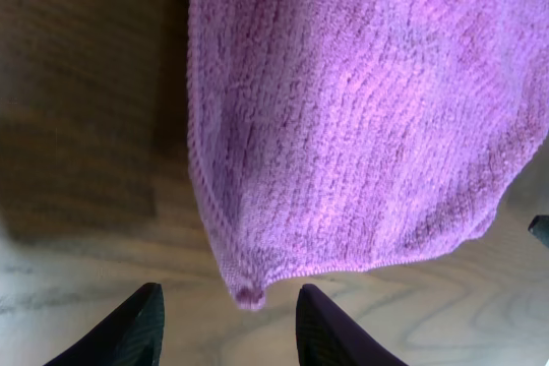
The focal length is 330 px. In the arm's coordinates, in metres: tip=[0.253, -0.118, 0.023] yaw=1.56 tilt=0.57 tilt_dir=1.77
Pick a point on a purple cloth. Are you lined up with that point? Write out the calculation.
Purple cloth: at (370, 103)
Going straight down, the gripper lands at: (174, 246)
Error right in the picture ≈ 0.077 m
Error up in the picture ≈ 0.051 m
Picture right, in the arm's axes = (cos(yaw), sin(yaw)) = (cos(1.56), sin(1.56)) = (0.011, 1.000)
Picture up, in the arm's axes = (-sin(yaw), cos(yaw)) = (-1.000, 0.011)
Move = error right × picture right + error up × picture up = 0.077 × (0.011, 1.000) + 0.051 × (-1.000, 0.011) = (-0.050, 0.078) m
Goal = tip + move = (0.253, -0.118) + (-0.050, 0.078) = (0.203, -0.040) m
Distance to move = √((-0.050)² + 0.078²) = 0.093 m
Lined up (within 0.02 m)? 0.093 ≥ 0.02, so no
